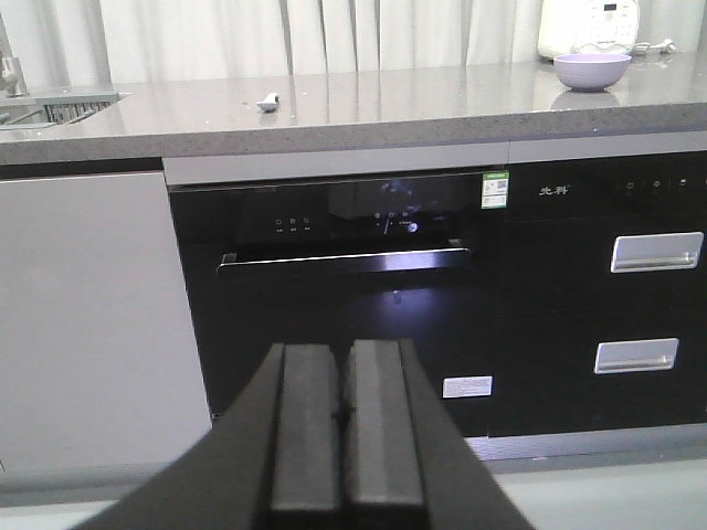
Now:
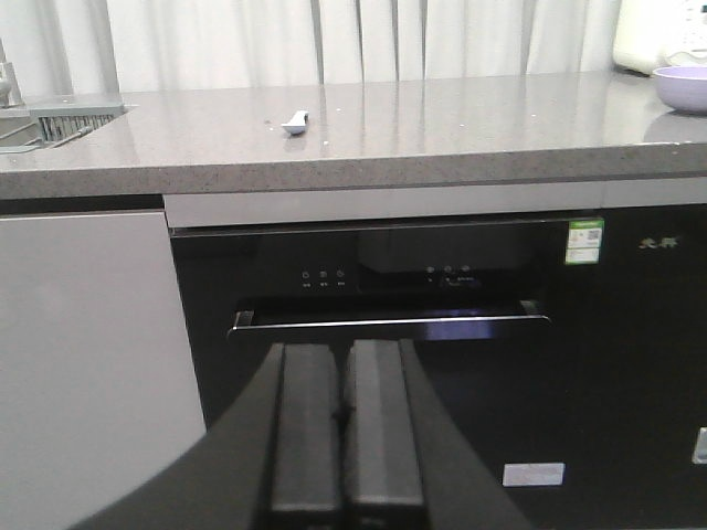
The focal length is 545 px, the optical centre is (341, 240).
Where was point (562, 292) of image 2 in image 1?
[482, 231]
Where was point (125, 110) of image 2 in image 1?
[120, 98]
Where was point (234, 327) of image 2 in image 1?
[221, 264]
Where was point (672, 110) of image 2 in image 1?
[570, 89]
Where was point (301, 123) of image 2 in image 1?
[272, 101]
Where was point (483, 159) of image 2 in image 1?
[414, 125]
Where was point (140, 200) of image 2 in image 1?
[143, 162]
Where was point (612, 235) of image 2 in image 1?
[517, 185]
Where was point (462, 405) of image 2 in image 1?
[408, 329]
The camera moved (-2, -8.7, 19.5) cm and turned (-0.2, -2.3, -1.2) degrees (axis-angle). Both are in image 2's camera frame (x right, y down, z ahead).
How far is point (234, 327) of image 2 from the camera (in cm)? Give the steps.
In image 1: (221, 264)
Lens distortion: small
With the camera's turn undone = (221, 264) rotated by (0.2, 2.3, 1.2) degrees = (243, 260)
Parallax in y = 260 - 327 = -67 px
Pixels from centre = 260 - 240 = 20 px
Depth = (focal length · move down - pixels from centre · move ahead) / parallax = (545 · (-8.7) - 20 · 19.5) / (-67) = (-4741.5 - 390) / (-67) = -5131.5 / (-67) = 76.6 cm
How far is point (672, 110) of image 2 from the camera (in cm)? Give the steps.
In image 1: (570, 89)
Lens distortion: small
With the camera's turn undone = (570, 89) rotated by (0.2, 2.3, 1.2) degrees = (600, 89)
Parallax in x = 600 - 672 = -72 px
Pixels from centre = 600 - 341 = 259 px
Depth = (focal length · move right - pixels from centre · move ahead) / parallax = (545 · (-2) - 259 · 19.5) / (-72) = (-1090 - 5050.5) / (-72) = -6140.5 / (-72) = 85.3 cm
